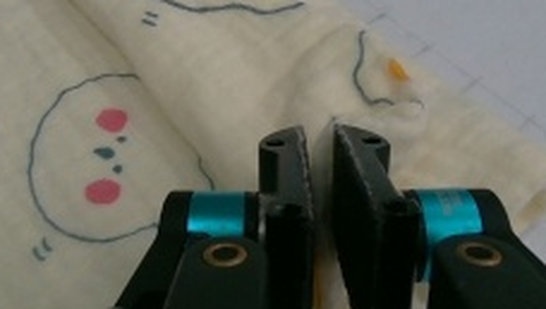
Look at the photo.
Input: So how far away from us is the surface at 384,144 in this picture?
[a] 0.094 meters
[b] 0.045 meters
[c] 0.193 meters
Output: [a] 0.094 meters
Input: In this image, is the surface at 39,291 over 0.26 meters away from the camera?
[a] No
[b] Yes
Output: [a] No
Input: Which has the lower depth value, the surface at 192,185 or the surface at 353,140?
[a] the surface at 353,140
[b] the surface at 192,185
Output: [a] the surface at 353,140
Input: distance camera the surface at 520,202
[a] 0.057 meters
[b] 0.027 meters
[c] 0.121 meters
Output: [c] 0.121 meters
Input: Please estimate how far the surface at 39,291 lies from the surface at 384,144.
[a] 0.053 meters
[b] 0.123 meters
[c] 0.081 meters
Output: [c] 0.081 meters
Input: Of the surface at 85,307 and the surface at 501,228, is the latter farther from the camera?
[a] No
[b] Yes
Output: [a] No
